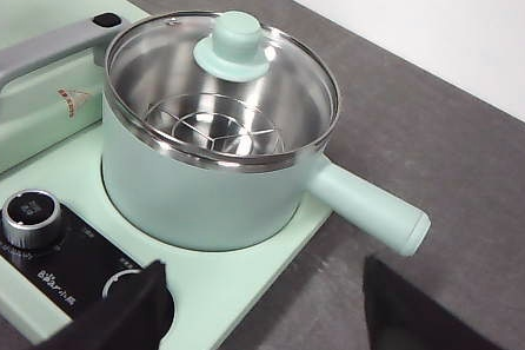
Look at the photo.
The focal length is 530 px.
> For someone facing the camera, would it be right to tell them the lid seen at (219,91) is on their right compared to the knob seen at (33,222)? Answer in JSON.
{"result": "no"}
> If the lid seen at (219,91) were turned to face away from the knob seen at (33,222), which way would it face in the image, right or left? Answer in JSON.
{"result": "right"}
